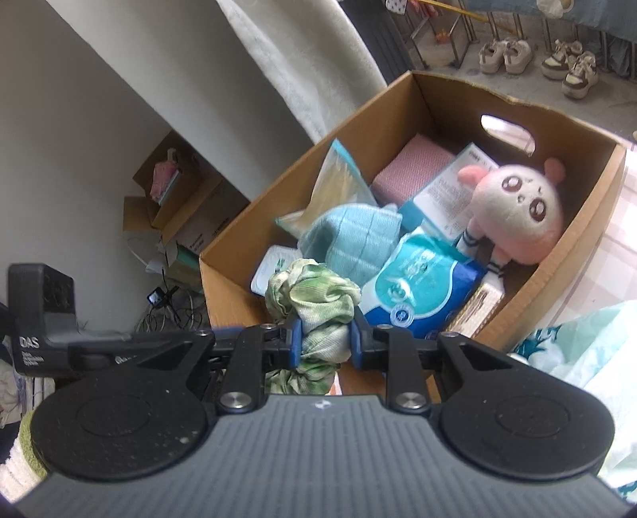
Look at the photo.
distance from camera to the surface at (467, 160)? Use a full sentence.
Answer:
The surface at (467, 160) appears at a camera distance of 0.314 m.
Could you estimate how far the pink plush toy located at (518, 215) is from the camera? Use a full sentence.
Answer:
Along the camera's viewing axis, the pink plush toy located at (518, 215) is 0.217 m out.
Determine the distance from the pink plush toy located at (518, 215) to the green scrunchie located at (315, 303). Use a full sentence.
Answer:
The real-world distance between the pink plush toy located at (518, 215) and the green scrunchie located at (315, 303) is approximately 0.200 m.
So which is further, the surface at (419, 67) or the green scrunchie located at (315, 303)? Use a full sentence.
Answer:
When the surface at (419, 67) and the green scrunchie located at (315, 303) are compared by camera distance, the farther is the surface at (419, 67).
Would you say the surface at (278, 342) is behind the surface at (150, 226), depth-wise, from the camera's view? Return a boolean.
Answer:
false
